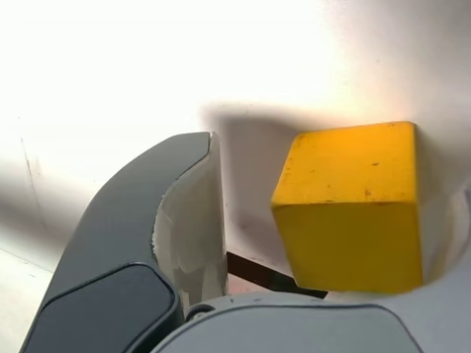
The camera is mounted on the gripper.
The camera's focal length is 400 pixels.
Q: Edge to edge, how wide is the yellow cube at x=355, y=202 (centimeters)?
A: 3.8 cm
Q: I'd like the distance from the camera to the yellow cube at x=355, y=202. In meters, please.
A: 0.105 m
